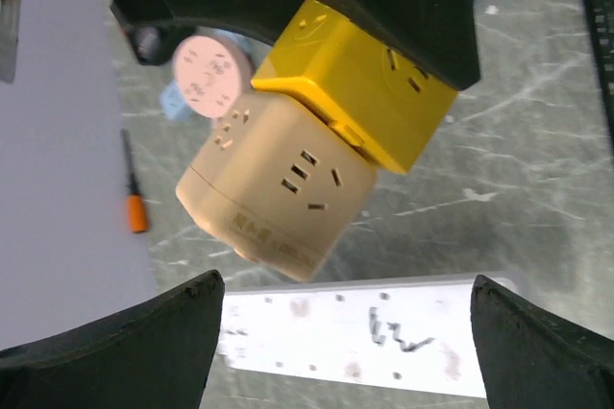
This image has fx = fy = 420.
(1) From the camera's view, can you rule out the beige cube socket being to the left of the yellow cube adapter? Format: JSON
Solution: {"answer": "no"}
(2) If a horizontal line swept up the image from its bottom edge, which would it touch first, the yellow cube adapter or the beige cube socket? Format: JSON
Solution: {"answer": "the beige cube socket"}
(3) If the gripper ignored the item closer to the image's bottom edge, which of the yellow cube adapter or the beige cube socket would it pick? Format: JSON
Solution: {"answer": "the yellow cube adapter"}
